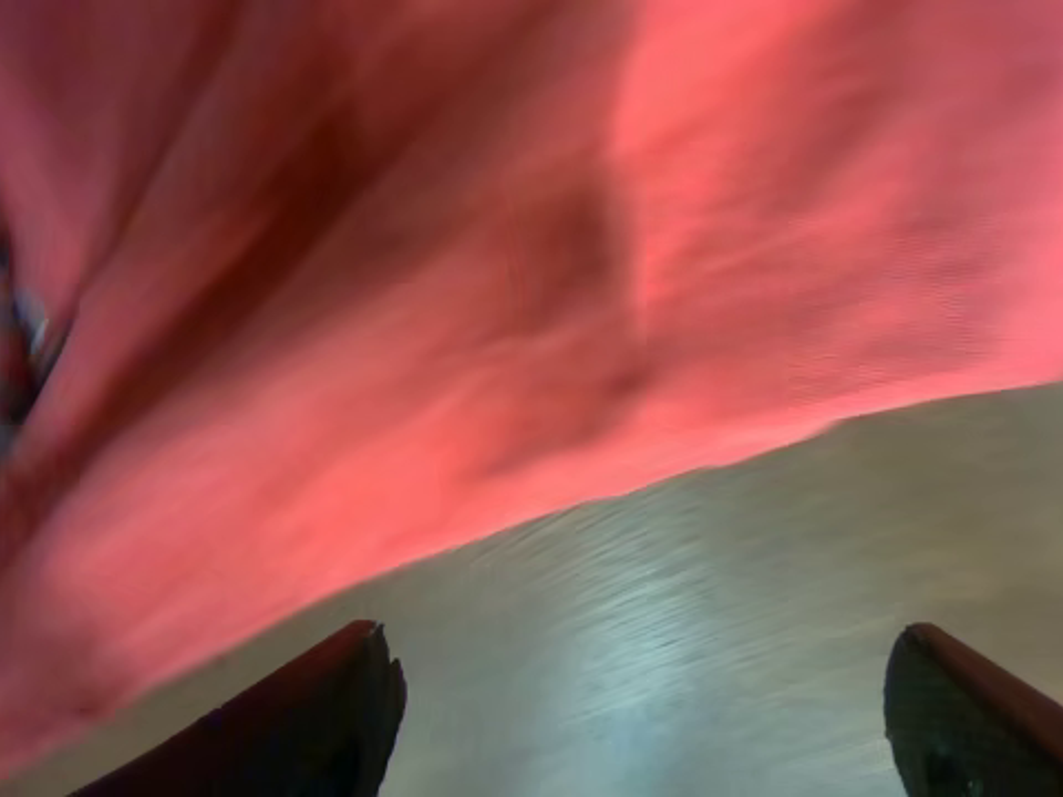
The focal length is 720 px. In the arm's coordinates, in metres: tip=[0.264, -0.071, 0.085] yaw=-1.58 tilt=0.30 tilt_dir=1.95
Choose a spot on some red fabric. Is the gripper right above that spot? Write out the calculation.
Red fabric: pixel (481, 257)
Where the gripper would land: (751, 349)
Offset right in the picture: about -0.066 m
Offset up in the picture: about 0.017 m
Picture right, in the arm's axes = (cos(yaw), sin(yaw)) = (cos(-1.58), sin(-1.58)) = (-0.009, -1.000)
Picture up, in the arm's axes = (-sin(yaw), cos(yaw)) = (1.000, -0.009)
Move = offset right * picture right + offset up * picture up = -0.066 * (-0.009, -1.000) + 0.017 * (1.000, -0.009) = (0.018, 0.066) m
Target = tip + move = (0.264, -0.071) + (0.018, 0.066) = (0.282, -0.005) m
Length of the move = sqrt(0.018^2 + 0.066^2) = 0.068 m
Lined up (within 0.02 m)? 0.068 >= 0.02, so no
